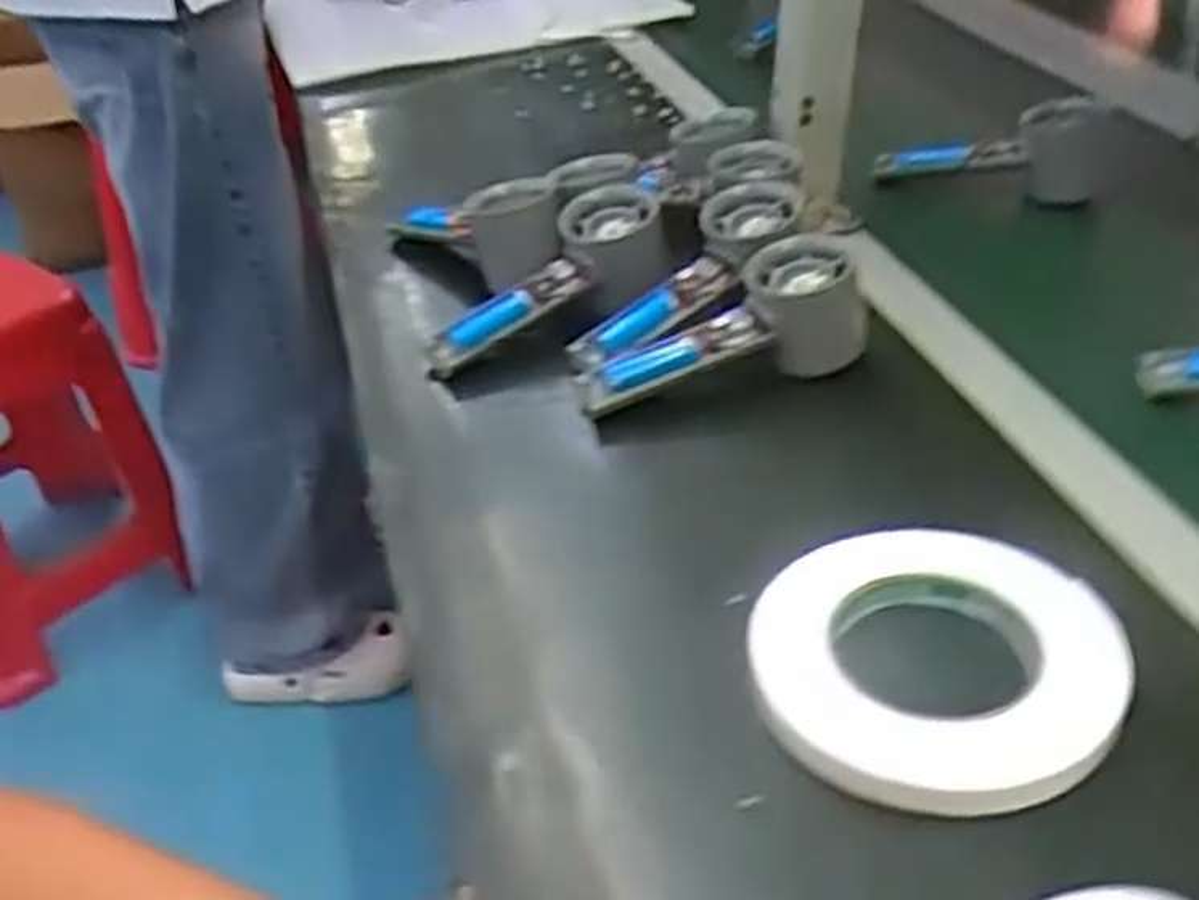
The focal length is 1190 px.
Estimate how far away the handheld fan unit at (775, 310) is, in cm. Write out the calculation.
Edge pixels: (574, 378), (868, 319)
Real size ~ 16.2 cm
Size in pixels = sqrt((868 - 574)**2 + (378 - 319)**2) = 300 px
Distance from the camera = focal length * real size / size in pixels = 1190 * 16.2 / 300 = 64.3 cm
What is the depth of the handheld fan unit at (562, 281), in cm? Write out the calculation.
Edge pixels: (426, 350), (666, 252)
Real size ~ 15.2 cm
Size in pixels = sqrt((666 - 426)**2 + (350 - 252)**2) = 259 px
Distance from the camera = focal length * real size / size in pixels = 1190 * 15.2 / 259 = 69.8 cm
